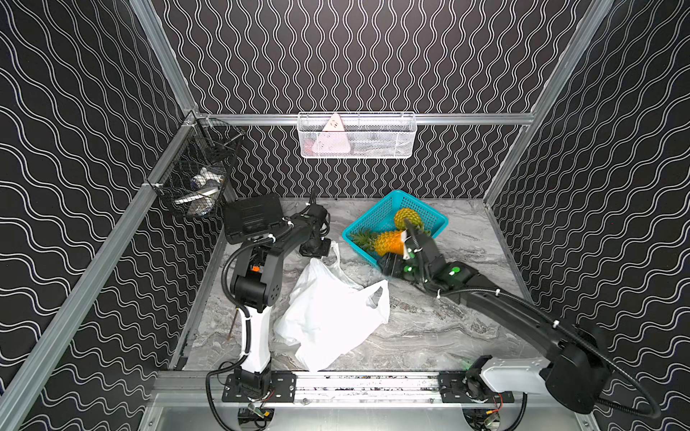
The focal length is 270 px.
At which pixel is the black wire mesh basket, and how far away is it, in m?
(192, 180), 0.859 m
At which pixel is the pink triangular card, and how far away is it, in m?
(333, 138), 0.905 m
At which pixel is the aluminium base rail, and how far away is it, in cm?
(326, 388), 77.4 cm
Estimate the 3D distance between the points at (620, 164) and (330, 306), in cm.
82.0
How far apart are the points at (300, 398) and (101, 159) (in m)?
0.763
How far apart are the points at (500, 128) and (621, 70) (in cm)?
36.2
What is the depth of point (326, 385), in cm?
77.7
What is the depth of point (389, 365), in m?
0.801
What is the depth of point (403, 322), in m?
0.884
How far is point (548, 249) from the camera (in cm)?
88.3
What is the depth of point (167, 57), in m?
0.786
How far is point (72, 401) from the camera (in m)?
0.537
